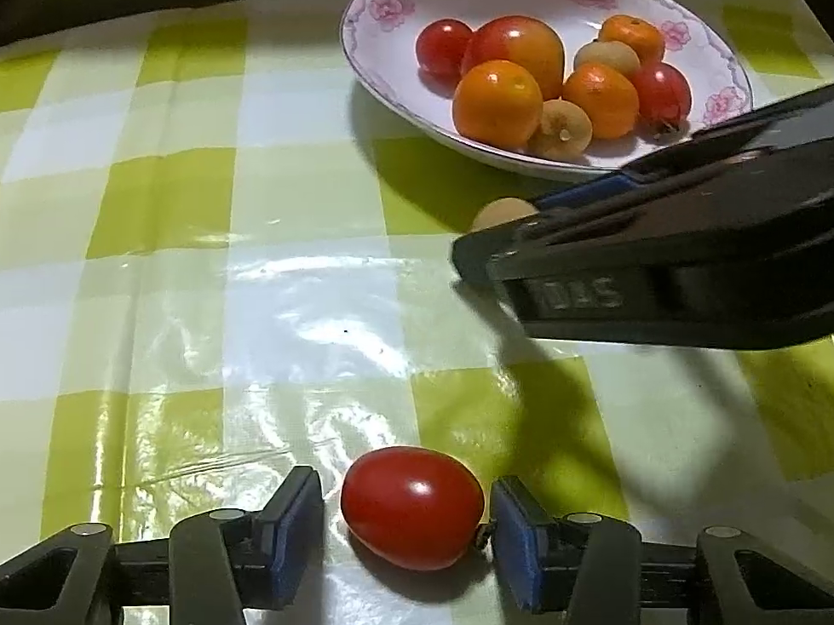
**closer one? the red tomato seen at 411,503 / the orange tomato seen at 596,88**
red tomato

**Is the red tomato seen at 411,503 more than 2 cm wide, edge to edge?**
Yes

